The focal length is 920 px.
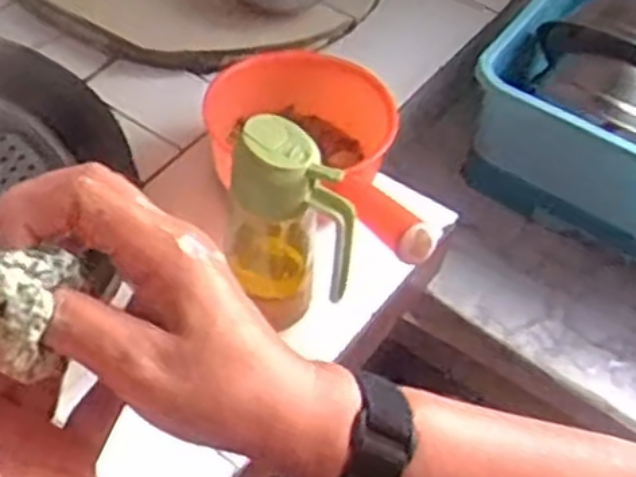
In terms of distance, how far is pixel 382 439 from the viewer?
0.371 meters

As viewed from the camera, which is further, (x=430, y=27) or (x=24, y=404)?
(x=430, y=27)

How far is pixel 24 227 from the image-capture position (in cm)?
33.9

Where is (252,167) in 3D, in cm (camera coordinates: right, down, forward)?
(-4.7, -5.1, 65.5)

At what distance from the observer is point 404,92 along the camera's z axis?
1.111 metres

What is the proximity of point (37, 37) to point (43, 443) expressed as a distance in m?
0.800

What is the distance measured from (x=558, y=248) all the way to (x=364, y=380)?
67.9 centimetres

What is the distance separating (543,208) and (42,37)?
1.999ft

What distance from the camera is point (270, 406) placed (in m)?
0.349

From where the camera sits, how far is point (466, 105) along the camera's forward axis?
3.721 ft

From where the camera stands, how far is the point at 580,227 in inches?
41.00

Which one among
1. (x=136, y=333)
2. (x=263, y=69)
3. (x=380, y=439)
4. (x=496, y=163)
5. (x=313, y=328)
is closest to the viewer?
(x=136, y=333)

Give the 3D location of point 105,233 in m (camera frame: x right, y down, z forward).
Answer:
(-0.079, -0.002, 0.338)

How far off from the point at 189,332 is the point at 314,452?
0.070m

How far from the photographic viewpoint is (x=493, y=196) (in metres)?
1.084

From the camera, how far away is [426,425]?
0.388 metres

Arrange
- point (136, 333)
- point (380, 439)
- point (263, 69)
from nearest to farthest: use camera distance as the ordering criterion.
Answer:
point (136, 333) < point (380, 439) < point (263, 69)

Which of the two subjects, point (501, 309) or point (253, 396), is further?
point (501, 309)

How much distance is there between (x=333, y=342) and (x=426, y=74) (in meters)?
0.457

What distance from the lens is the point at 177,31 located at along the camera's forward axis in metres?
1.034

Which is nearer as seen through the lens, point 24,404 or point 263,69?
point 24,404

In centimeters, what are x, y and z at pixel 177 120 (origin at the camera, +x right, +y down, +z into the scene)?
(-14.7, -12.3, 95.0)

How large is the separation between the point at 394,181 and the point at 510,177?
7.75 inches
